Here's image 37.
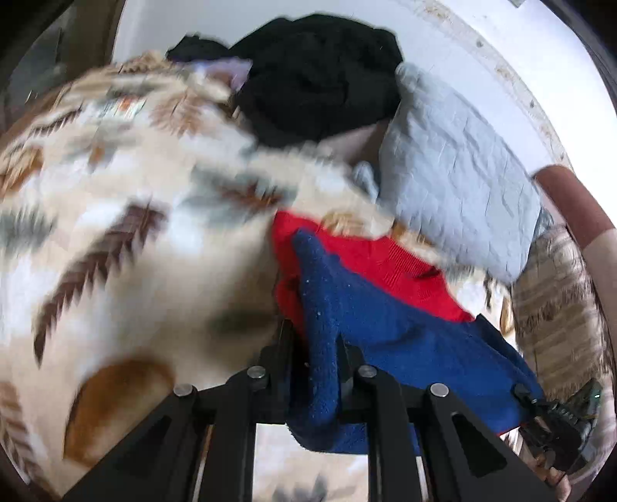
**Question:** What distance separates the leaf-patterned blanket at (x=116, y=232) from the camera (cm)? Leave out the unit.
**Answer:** 19.0

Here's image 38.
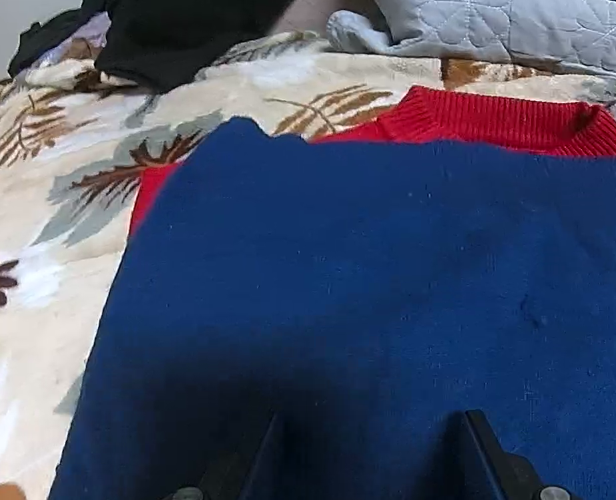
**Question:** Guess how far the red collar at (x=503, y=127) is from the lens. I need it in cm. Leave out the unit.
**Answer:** 23.3

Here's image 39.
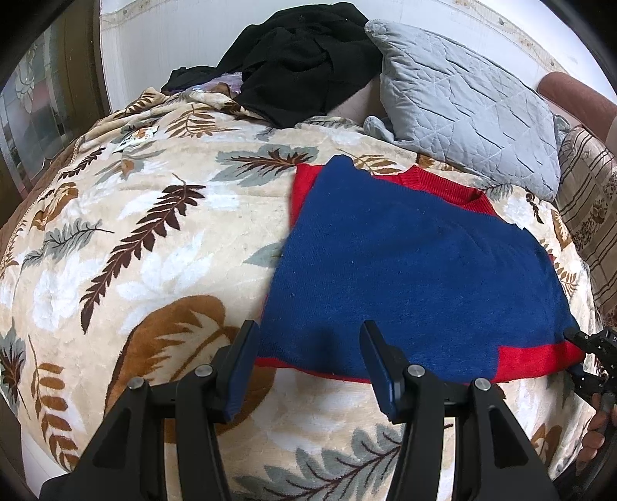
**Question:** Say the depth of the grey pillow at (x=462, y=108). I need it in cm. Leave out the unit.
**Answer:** 31.8

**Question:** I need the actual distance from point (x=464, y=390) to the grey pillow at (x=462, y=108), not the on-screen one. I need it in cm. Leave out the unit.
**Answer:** 51.0

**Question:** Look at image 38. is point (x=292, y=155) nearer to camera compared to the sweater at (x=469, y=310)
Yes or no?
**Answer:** no

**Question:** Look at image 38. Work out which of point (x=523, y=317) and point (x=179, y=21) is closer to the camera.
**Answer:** point (x=523, y=317)

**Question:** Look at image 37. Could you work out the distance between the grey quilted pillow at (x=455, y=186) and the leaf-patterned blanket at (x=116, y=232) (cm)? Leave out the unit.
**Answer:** 55.4

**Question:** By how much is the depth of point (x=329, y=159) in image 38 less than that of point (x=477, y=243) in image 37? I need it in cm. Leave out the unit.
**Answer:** 21.8

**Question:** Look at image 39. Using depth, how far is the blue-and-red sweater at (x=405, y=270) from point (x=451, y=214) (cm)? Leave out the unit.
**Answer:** 14.0

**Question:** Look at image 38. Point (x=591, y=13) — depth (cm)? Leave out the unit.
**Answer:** 26.0

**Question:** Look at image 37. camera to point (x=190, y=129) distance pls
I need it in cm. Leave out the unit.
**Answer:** 32.4

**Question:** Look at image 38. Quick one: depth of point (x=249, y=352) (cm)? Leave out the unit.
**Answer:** 13.7

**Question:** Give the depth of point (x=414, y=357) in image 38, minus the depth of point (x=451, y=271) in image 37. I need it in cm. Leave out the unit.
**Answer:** -31.6

